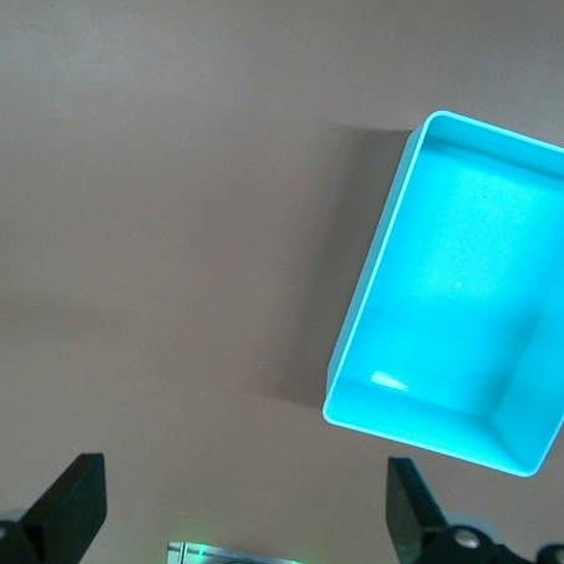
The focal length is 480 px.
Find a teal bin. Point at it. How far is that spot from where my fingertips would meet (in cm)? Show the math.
Where the fingertips would meet: at (250, 467), depth: about 16.4 cm
Teal bin: at (512, 245), depth: about 54.3 cm
Forward = object depth - fingertip depth = 54.3 - 16.4 = 37.9 cm
Right of the fingertips: about 27.1 cm
Down from the fingertips: about -11.2 cm
Straight-line distance = sqrt(forward^2 + right^2 + down^2) = sqrt(37.9^2 + 27.1^2 + (-11.2)^2) = 47.9 cm
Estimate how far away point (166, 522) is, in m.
0.66
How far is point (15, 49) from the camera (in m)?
0.51
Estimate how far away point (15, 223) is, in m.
0.56
